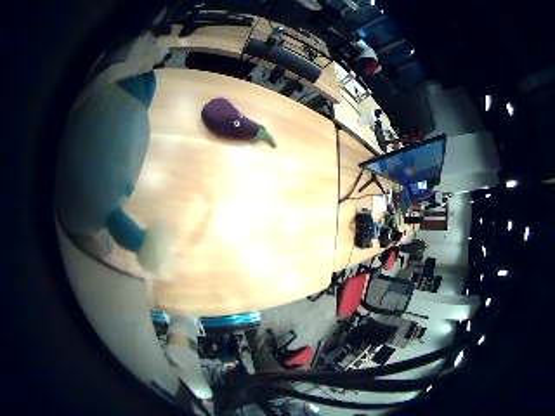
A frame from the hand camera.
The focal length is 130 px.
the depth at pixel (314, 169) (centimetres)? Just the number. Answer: 46.5
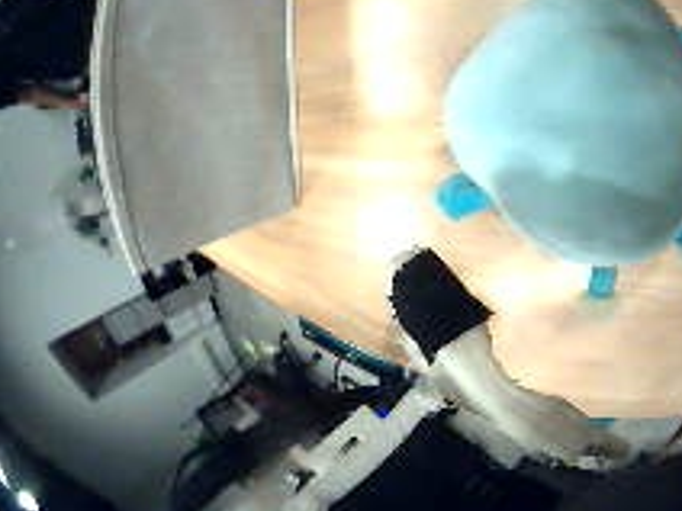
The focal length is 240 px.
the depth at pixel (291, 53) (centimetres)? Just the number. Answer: 16.4
